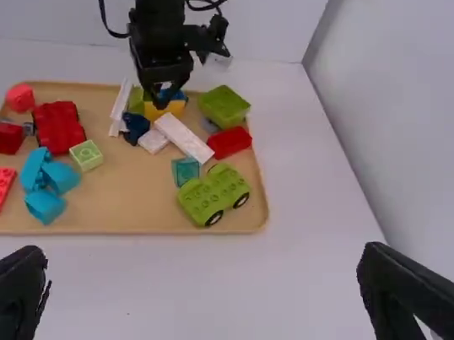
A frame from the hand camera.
How far are the tips of the gripper jaws from the tray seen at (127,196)?
a: 36 cm
b: 72 cm
a: 36 cm
